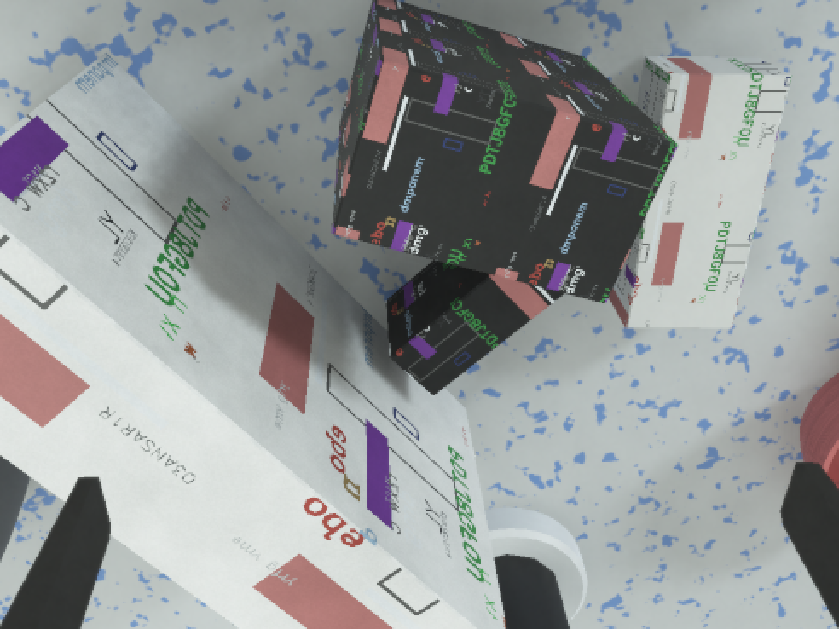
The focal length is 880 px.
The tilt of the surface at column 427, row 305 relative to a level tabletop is 90°.
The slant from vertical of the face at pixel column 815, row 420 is 14°.
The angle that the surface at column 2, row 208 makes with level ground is 90°.
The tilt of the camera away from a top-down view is 28°.
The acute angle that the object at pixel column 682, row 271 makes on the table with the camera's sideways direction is 88°.
